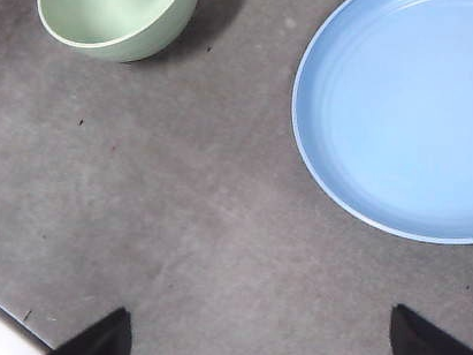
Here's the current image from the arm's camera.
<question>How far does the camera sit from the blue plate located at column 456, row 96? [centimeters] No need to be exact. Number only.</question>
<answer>35</answer>
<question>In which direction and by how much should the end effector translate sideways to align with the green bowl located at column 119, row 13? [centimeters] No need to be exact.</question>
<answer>12 to the left</answer>
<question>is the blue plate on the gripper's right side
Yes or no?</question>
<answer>Yes.</answer>
